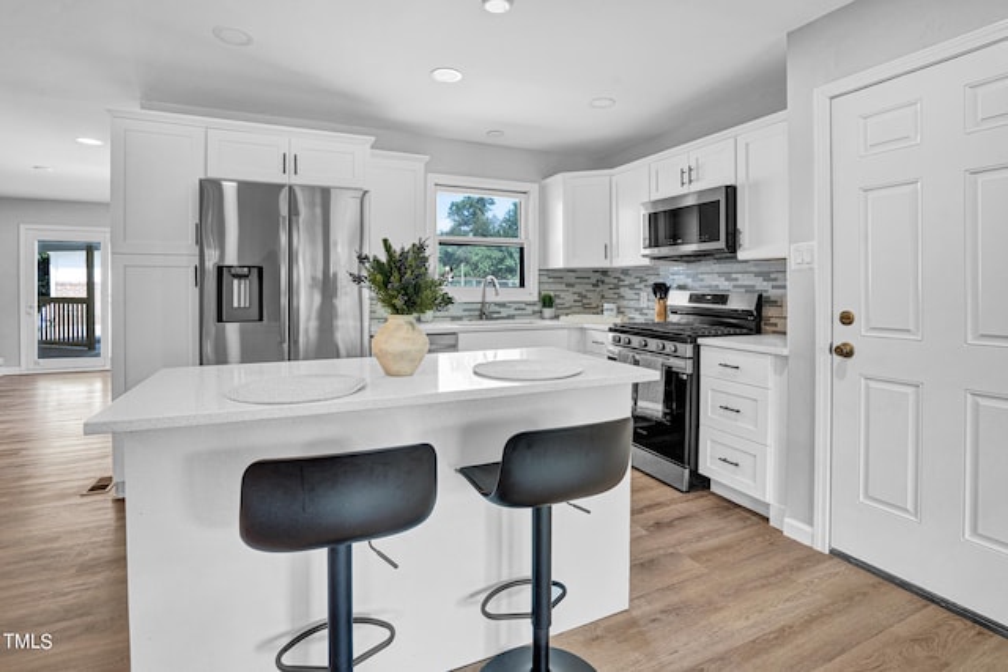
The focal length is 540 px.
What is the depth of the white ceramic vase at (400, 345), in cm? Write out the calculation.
Endpoints: (399, 314), (399, 377)
True size ≈ 19.9 cm
Size in the image = 377 − 314 = 63 px
Distance from the camera = focal length × true size / size in the image = 540 × 19.9 / 63 = 170.6 cm
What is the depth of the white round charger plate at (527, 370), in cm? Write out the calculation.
Endpoints: (472, 370), (582, 370)
True size ≈ 37.5 cm
Size in the image = 582 − 472 = 110 px
Distance from the camera = focal length × true size / size in the image = 540 × 37.5 / 110 = 184.1 cm
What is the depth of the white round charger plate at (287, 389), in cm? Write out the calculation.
Endpoints: (226, 394), (365, 385)
True size ≈ 38.6 cm
Size in the image = √((365 − 226)² + (394 − 385)²) = 139 px
Distance from the camera = focal length × true size / size in the image = 540 × 38.6 / 139 = 150.0 cm
